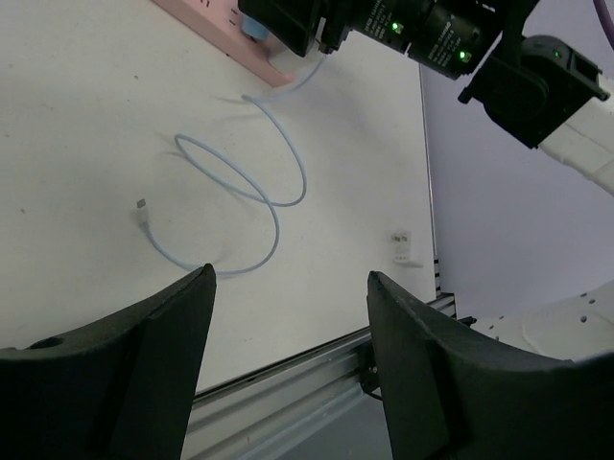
The Euclidean distance from the gripper fingertips to the pink power strip is 0.31 m.
